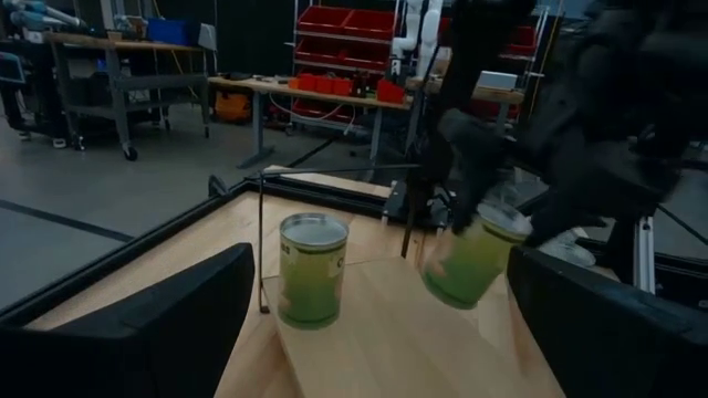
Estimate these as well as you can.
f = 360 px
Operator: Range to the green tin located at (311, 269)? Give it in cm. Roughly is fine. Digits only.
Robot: 33
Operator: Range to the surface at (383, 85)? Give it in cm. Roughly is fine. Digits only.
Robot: 306
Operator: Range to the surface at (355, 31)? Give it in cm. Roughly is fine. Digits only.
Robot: 441
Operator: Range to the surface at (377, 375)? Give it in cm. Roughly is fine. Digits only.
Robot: 32
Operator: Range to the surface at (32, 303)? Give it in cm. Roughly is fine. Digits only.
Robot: 39
